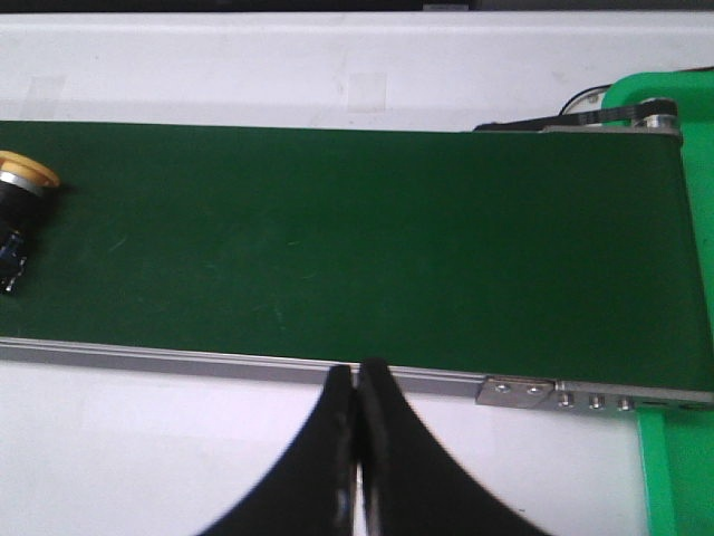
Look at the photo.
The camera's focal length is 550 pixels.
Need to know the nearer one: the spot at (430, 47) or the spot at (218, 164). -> the spot at (218, 164)
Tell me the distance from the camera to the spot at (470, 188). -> about 324 mm
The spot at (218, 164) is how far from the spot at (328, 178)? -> about 72 mm
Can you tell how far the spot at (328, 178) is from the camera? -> about 336 mm
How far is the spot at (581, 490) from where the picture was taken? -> about 316 mm
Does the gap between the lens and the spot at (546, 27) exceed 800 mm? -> no
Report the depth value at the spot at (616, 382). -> about 272 mm
